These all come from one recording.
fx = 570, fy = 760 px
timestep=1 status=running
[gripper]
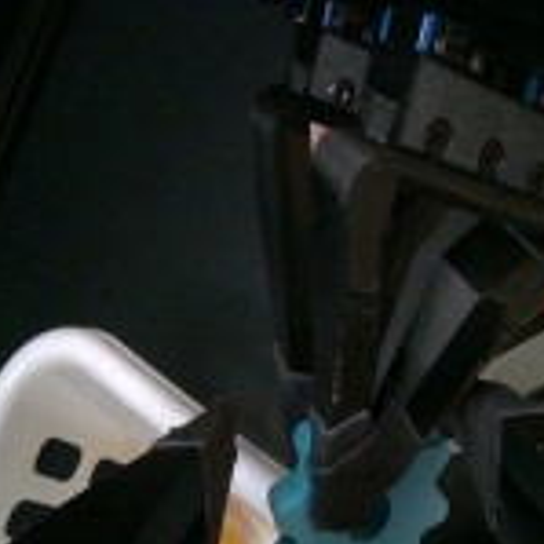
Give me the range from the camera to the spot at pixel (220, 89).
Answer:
15.9in
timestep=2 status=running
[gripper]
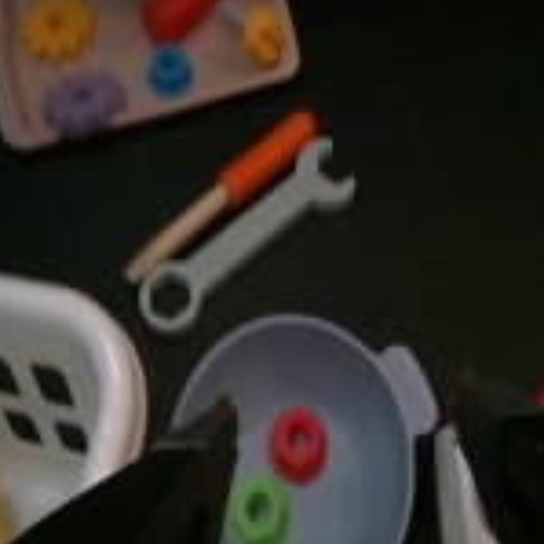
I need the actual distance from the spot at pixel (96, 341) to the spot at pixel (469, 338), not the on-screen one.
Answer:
9.3in
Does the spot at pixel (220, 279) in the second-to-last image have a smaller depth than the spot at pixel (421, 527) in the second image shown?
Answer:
nope
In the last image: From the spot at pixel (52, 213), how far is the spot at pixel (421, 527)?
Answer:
11.1in
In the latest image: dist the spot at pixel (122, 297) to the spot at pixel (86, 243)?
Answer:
1.6in
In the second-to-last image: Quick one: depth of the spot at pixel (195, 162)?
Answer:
15.5in
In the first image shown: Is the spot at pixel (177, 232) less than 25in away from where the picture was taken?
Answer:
yep
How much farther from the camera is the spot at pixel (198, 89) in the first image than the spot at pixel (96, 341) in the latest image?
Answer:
7.1in
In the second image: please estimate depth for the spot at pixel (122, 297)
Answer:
14.7in
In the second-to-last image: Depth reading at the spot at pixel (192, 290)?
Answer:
14.6in
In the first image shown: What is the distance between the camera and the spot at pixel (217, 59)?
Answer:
16.2in
